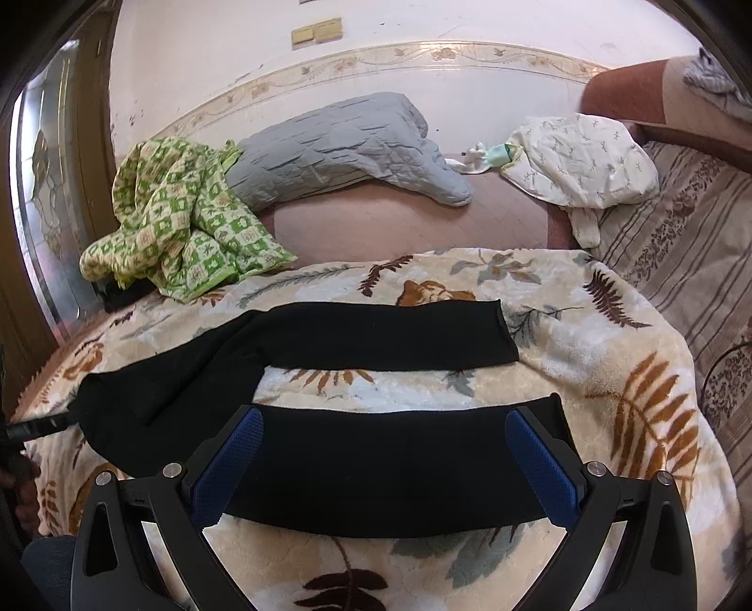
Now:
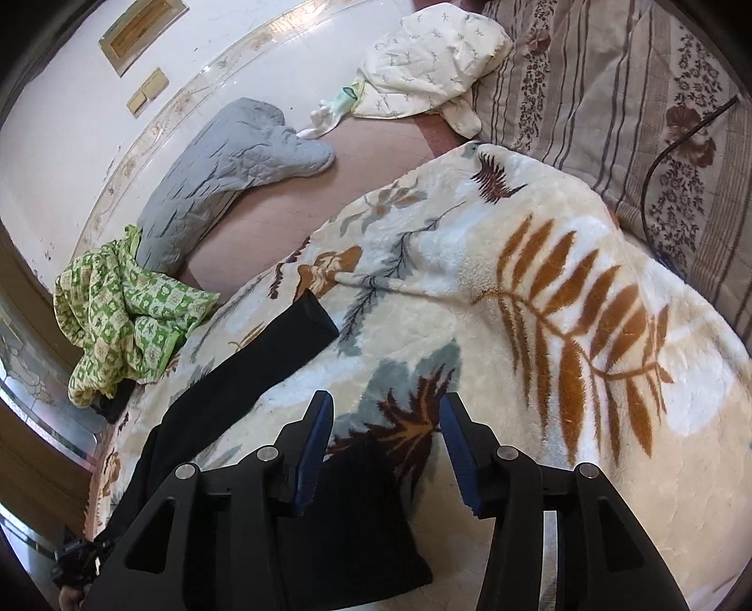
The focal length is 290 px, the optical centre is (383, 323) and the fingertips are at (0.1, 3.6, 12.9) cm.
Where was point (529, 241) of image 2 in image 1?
[652, 370]
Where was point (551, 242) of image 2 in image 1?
[664, 376]
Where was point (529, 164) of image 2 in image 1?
[648, 307]
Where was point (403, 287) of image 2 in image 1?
[523, 355]
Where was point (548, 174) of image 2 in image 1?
[665, 324]
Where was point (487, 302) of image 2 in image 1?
[608, 401]
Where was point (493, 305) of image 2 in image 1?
[612, 405]
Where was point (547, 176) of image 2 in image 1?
[665, 325]
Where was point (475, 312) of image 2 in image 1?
[588, 404]
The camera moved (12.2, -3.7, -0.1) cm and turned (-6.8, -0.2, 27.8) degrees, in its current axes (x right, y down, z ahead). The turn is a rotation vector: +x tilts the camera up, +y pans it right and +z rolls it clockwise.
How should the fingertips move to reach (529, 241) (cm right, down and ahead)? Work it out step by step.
In image 1: (652, 370)
Lens distortion: too large to triangulate
Depth ≈ 15.5 cm
Right of the camera ≈ 8.9 cm
Down from the camera ≈ -5.0 cm
Offset = (right, down, depth) - fingertips = (8.9, -5.0, 15.5) - (0.1, 3.6, 12.9) = (8.8, -8.6, 2.6) cm
Is that point where the fingertips would close? no
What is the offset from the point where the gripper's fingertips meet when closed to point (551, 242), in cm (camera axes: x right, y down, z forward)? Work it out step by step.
In image 1: (664, 376)
Lens distortion: too large to triangulate
Depth ≈ 14.5 cm
Right of the camera ≈ 9.9 cm
Down from the camera ≈ -4.8 cm
Offset = (right, down, depth) - fingertips = (9.9, -4.8, 14.5) - (0.1, 3.6, 12.9) = (9.8, -8.4, 1.6) cm
Is that point where the fingertips would close? no
